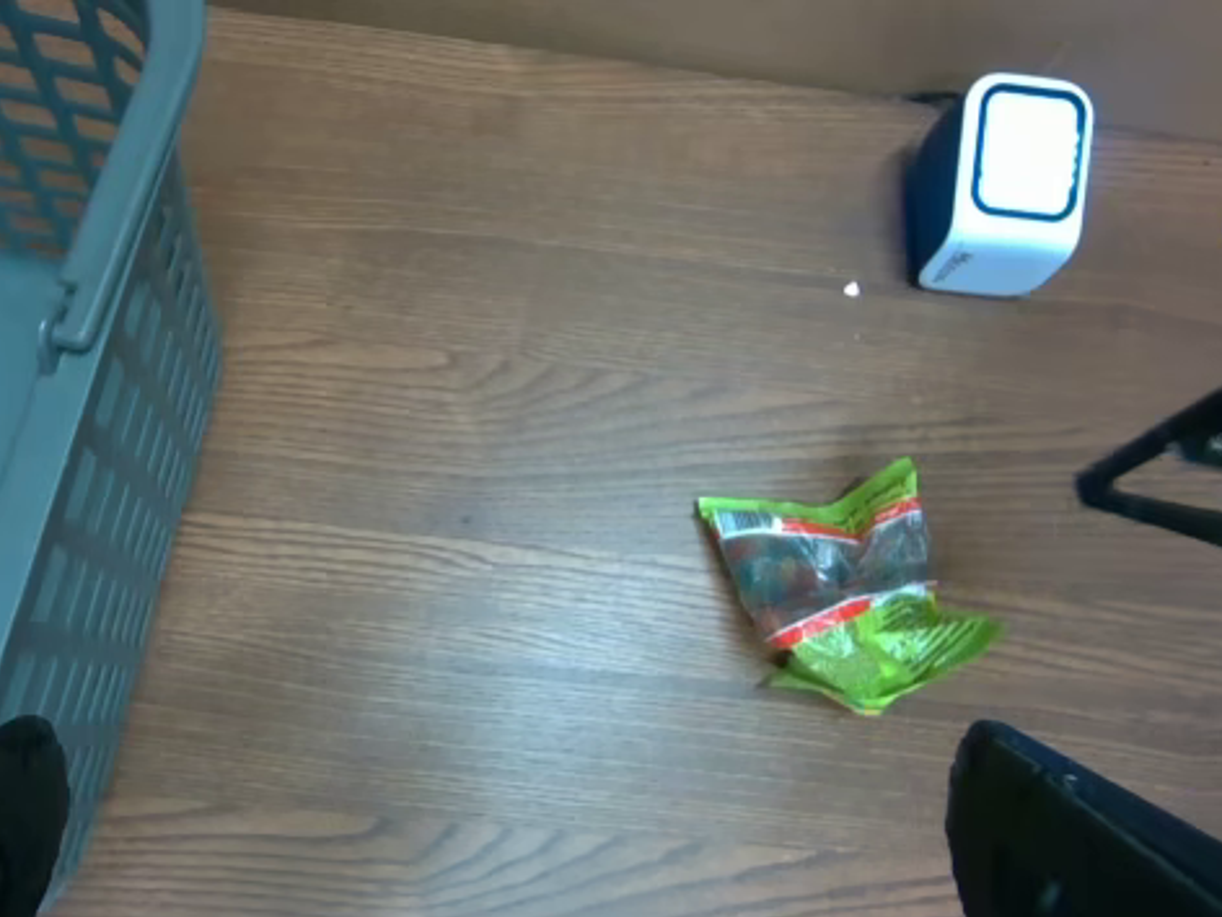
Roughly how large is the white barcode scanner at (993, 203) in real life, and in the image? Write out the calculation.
True span ≈ 14.1 cm
Opposite edges: (984, 293), (1008, 74)
Span in the image = √((1008 − 984)² + (293 − 74)²) = 220 px
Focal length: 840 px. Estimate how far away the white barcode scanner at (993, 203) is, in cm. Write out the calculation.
Depth = focal length × true span ÷ span in the image = 840 × 14.1 ÷ 220 = 53.8 cm
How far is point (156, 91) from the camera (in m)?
0.273
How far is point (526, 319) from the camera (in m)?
0.567
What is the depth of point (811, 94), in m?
0.639
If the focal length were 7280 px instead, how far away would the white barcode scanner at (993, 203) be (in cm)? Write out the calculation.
Depth = focal length × true span ÷ span in the image = 7280 × 14.1 ÷ 220 = 466.6 cm
